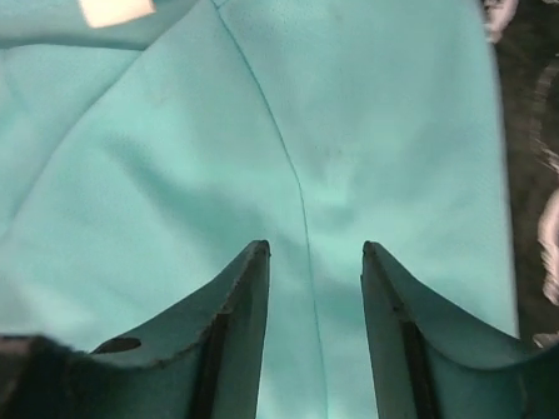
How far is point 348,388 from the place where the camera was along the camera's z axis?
0.208 metres

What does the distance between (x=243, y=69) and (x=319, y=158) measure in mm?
42

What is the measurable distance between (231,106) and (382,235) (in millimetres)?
74

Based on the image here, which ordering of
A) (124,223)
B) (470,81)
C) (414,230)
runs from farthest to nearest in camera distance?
(124,223)
(414,230)
(470,81)

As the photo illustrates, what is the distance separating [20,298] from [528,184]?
23.0 cm

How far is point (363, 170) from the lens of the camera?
180mm

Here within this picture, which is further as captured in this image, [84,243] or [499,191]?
[84,243]

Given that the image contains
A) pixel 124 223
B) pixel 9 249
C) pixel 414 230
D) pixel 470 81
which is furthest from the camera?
pixel 9 249

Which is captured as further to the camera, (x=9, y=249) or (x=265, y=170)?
(x=9, y=249)

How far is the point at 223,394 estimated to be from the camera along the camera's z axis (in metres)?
0.083

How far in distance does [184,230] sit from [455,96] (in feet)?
0.380

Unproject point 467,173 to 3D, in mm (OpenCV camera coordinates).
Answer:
(70, -13, 176)

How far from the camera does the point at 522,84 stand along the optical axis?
6.30 inches

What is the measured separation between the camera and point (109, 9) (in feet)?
0.576

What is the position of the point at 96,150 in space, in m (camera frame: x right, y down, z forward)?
(-0.071, -0.023, 0.197)

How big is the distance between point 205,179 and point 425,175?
3.31 inches

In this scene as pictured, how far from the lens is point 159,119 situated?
0.612 ft

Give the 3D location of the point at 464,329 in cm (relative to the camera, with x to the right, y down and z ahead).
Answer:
(3.0, 2.0, 7.9)

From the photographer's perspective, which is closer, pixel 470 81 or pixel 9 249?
pixel 470 81

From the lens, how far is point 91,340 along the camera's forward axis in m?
0.241

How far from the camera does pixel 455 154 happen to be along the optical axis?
6.86 inches

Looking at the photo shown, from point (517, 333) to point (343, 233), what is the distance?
0.087 meters

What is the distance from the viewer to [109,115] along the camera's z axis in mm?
191
